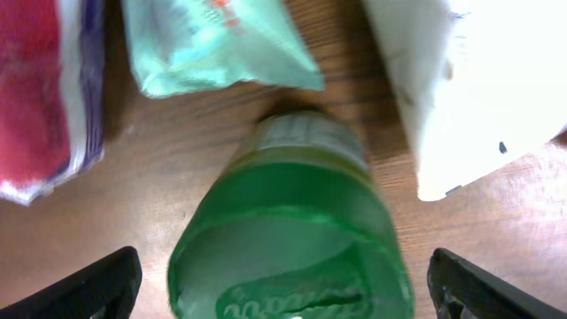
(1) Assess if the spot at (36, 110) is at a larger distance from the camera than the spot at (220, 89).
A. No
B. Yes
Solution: A.
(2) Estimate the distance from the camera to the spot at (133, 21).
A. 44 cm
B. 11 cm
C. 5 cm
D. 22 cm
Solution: B.
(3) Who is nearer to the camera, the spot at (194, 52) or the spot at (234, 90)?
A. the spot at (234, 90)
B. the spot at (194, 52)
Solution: B.
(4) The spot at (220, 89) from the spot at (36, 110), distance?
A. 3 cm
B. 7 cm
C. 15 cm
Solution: B.
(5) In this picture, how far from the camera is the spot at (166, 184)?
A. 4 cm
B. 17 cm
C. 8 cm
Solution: B.
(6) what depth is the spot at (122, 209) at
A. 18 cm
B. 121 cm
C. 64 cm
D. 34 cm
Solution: A.
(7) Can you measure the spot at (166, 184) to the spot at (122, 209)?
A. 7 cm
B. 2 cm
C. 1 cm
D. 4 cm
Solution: D.
